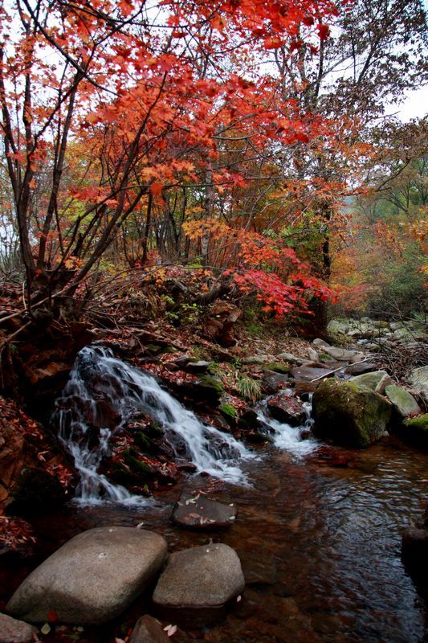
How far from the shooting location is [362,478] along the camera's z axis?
17.8 ft

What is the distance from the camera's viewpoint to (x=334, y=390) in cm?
740

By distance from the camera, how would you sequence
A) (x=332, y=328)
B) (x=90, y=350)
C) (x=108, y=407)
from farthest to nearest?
(x=332, y=328) → (x=90, y=350) → (x=108, y=407)

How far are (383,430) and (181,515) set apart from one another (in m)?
5.19

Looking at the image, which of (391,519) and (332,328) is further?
(332,328)

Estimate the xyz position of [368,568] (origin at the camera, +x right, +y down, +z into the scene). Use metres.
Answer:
(1.56, 2.49, 3.45)

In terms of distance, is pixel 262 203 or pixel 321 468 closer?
pixel 321 468

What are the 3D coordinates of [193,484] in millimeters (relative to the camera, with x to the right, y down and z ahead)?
(-300, 2430, 5113)

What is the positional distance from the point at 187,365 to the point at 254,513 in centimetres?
375

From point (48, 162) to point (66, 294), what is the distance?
6.41 metres

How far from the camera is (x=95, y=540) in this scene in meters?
3.12

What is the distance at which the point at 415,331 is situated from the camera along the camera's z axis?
58.6ft

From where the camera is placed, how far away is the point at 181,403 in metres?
6.94

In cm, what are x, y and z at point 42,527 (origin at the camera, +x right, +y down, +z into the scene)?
(-185, 223, 370)

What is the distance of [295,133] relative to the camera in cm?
463

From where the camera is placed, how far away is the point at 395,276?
74.2 ft

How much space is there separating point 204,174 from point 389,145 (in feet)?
26.1

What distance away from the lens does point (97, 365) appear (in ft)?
20.9

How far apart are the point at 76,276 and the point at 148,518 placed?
3274 mm

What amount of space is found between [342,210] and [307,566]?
13409 millimetres

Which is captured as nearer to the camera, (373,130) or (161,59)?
(161,59)

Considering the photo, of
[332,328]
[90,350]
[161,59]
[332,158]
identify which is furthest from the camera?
[332,328]

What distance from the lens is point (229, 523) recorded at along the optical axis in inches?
159
